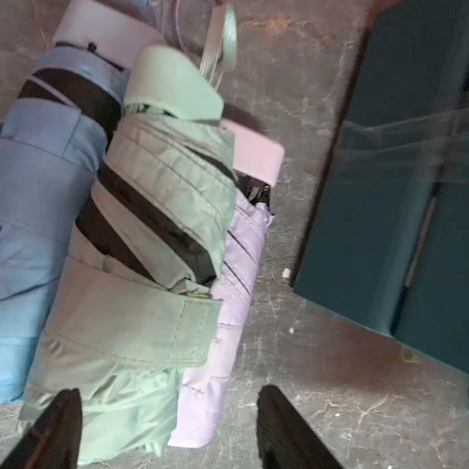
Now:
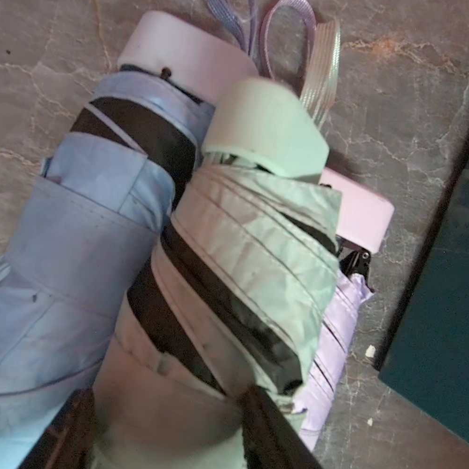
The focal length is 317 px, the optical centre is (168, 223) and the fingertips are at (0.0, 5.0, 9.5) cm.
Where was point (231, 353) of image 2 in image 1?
[159, 252]
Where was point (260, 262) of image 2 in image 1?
[172, 182]
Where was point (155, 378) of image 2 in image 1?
[101, 275]
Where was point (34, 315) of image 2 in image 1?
[1, 241]
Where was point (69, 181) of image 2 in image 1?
[20, 136]
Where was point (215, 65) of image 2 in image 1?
[131, 38]
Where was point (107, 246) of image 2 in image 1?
[55, 184]
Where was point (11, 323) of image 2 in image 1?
out of view
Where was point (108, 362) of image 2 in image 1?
[65, 275]
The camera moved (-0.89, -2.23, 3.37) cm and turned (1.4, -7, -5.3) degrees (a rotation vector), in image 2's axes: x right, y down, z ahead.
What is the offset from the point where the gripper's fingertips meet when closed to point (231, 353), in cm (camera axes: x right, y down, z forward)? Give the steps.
Match in image 1: (159, 252)
Lens distortion: small
With the camera's turn undone = (159, 252) rotated by (-1.4, 7, 5.3) degrees = (195, 261)
Parallax in y = 261 − 353 = -92 px
Pixels from centre = 261 − 223 = 38 px
Depth = (focal length × move down − pixels from centre × move ahead) ÷ parallax = (317 × (-2.23) − 38 × 3.37) ÷ (-92) = (-706.91 − 128.06) ÷ (-92) = -834.97 ÷ (-92) = 9.1 cm
Right of the camera ≈ 1.8 cm
Down from the camera ≈ 3.5 cm
From the fingertips = (right, down, depth) − fingertips = (1.8, 3.5, 9.1) − (0.0, 5.0, 9.5) = (1.8, -1.5, -0.4) cm
Between the fingers? maybe
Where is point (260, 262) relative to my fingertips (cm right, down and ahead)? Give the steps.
Match in image 1: (172, 182)
Lens distortion: small
With the camera's turn undone = (172, 182) rotated by (-1.4, 7, 5.3) degrees = (214, 192)
Parallax in y = 192 − 262 = -70 px
Pixels from centre = 192 − 223 = -31 px
Depth = (focal length × move down − pixels from centre × move ahead) ÷ parallax = (317 × (-2.23) − (-31) × 3.37) ÷ (-70) = (-706.91 − (-104.47)) ÷ (-70) = -602.44 ÷ (-70) = 8.6 cm
Right of the camera = (x − centre x) × depth ÷ focal length = (260 − 168) × 8.6 ÷ 317 = 2.5 cm
Down from the camera = (y − centre y) × depth ÷ focal length = (262 − 223) × 8.6 ÷ 317 = 1.1 cm
From the fingertips = (right, down, depth) − fingertips = (2.5, 1.1, 8.6) − (0.0, 5.0, 9.5) = (2.5, -3.9, -0.9) cm
Between the fingers? no
